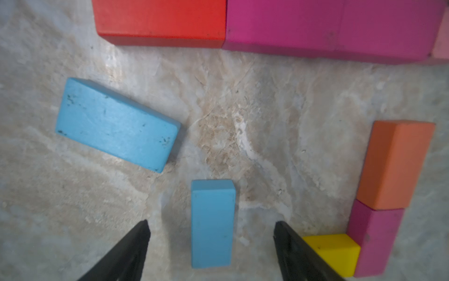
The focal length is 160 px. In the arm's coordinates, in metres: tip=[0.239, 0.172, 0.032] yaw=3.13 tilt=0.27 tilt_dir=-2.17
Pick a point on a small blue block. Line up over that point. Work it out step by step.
Small blue block: pixel (212, 223)
Going straight down, the gripper lands at: (213, 218)
Offset right in the image: about -0.001 m
Offset up in the image: about -0.004 m
Image right, in the arm's axes = (cos(yaw), sin(yaw)) = (cos(3.13), sin(3.13)) = (-1.000, 0.012)
Image up, in the arm's axes = (-sin(yaw), cos(yaw)) = (-0.012, -1.000)
Move = offset right * image right + offset up * image up = -0.001 * (-1.000, 0.012) + (-0.004) * (-0.012, -1.000) = (0.001, 0.004) m
Target = tip + move = (0.239, 0.172) + (0.001, 0.004) = (0.240, 0.176) m
Distance to move = sqrt(0.001^2 + 0.004^2) = 0.004 m
Lined up already (within 0.02 m)? 0.004 < 0.02, so yes
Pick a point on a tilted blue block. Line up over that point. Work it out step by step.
Tilted blue block: pixel (116, 123)
Going straight down, the gripper lands at: (213, 218)
Offset right in the image: about -0.053 m
Offset up in the image: about 0.059 m
Image right, in the arm's axes = (cos(yaw), sin(yaw)) = (cos(3.13), sin(3.13)) = (-1.000, 0.012)
Image up, in the arm's axes = (-sin(yaw), cos(yaw)) = (-0.012, -1.000)
Move = offset right * image right + offset up * image up = -0.053 * (-1.000, 0.012) + 0.059 * (-0.012, -1.000) = (0.052, -0.060) m
Target = tip + move = (0.239, 0.172) + (0.052, -0.060) = (0.291, 0.112) m
Distance to move = sqrt(0.052^2 + (-0.060)^2) = 0.079 m
Lined up already (within 0.02 m)? 0.079 >= 0.02, so no
